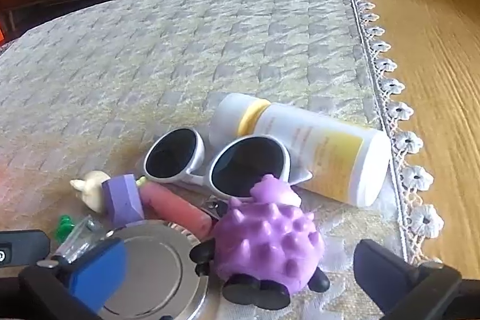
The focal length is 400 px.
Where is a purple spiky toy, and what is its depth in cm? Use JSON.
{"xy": [266, 247], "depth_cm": 16.4}
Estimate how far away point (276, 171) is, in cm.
20.8
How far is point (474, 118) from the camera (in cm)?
26.6
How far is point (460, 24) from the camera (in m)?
0.38
